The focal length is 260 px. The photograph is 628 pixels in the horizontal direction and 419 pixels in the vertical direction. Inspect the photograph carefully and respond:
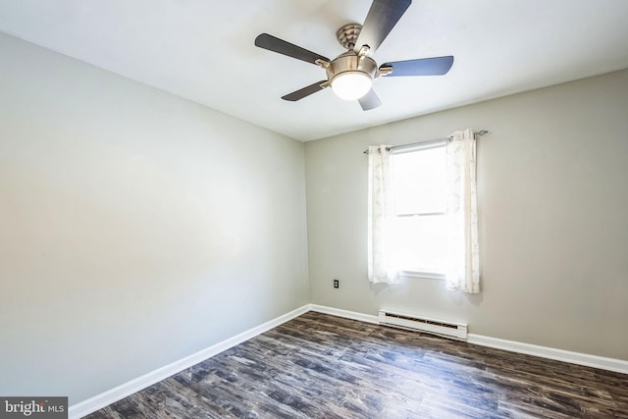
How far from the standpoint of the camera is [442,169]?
10.3ft

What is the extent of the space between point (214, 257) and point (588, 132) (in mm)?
3806

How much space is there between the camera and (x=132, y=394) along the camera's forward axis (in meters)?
2.14

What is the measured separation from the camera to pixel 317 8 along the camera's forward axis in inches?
61.4

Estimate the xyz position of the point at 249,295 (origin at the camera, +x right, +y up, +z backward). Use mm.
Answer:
(-786, -1056, -3238)

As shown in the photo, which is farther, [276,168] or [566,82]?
[276,168]

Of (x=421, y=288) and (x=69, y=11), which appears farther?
(x=421, y=288)

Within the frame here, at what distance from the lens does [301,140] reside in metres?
4.15

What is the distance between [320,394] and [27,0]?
3164 millimetres

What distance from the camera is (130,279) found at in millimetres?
2219

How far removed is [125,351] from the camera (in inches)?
85.0

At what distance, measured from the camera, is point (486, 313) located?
2824 millimetres

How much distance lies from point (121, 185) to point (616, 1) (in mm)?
3586

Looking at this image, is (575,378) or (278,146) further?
(278,146)

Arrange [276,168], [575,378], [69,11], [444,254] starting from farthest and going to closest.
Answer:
[276,168] > [444,254] > [575,378] > [69,11]

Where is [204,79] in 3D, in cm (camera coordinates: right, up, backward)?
(-96, 114, -233)

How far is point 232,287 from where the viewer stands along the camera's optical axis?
3031mm

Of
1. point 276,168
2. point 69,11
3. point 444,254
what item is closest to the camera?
point 69,11

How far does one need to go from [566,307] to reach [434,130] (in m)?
2.18

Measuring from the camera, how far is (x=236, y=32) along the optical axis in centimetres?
175

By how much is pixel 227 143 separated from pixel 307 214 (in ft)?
5.47

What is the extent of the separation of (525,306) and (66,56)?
4.52m

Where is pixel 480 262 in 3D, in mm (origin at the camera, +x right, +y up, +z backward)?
(1796, -572, -2857)
